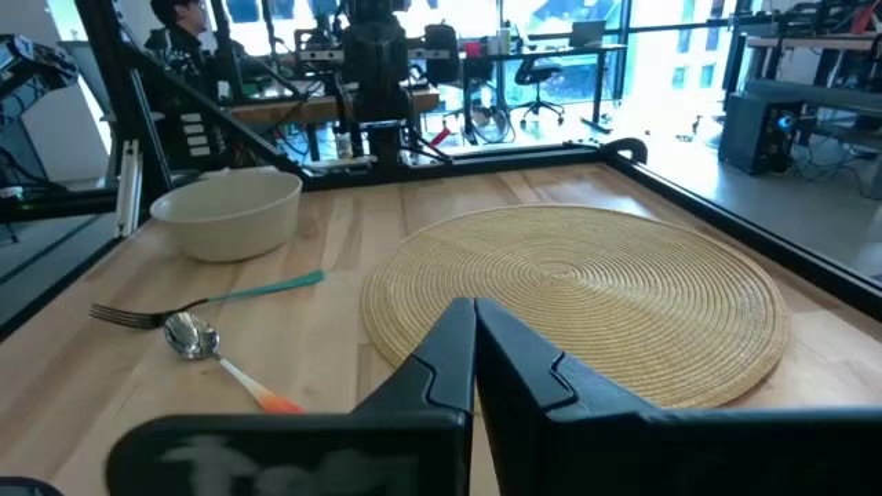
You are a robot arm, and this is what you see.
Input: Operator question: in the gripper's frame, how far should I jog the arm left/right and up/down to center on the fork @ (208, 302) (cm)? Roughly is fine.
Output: The gripper should go 24 cm to the left and 15 cm down.
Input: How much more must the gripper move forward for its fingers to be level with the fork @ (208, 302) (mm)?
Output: That'd be 293 mm.
